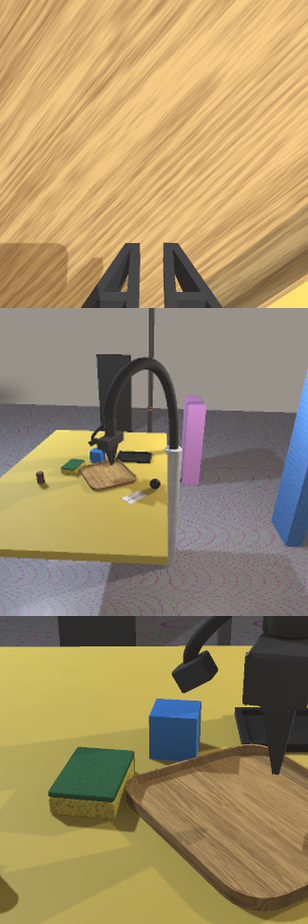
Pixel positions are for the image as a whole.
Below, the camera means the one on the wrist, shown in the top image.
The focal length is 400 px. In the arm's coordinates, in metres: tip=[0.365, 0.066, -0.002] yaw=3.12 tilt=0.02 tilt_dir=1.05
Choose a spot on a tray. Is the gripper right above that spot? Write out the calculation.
Tray: pixel (136, 126)
Spot straight below the gripper: (152, 168)
Gap right in the image ≈ -0.005 m
Gap up in the image ≈ 0.017 m
Image right, in the arm's axes = (cos(yaw), sin(yaw)) = (cos(3.12), sin(3.12)) = (-1.000, 0.022)
Image up, in the arm's axes = (-sin(yaw), cos(yaw)) = (-0.022, -1.000)
Move = gap right * image right + gap up * image up = -0.005 * (-1.000, 0.022) + 0.017 * (-0.022, -1.000) = (0.005, -0.017) m
Target = tip + move = (0.365, 0.066) + (0.005, -0.017) = (0.370, 0.049) m
Distance to move = sqrt(0.005^2 + (-0.017)^2) = 0.018 m
Lined up (within 0.02 m)? 0.018 < 0.02, so yes
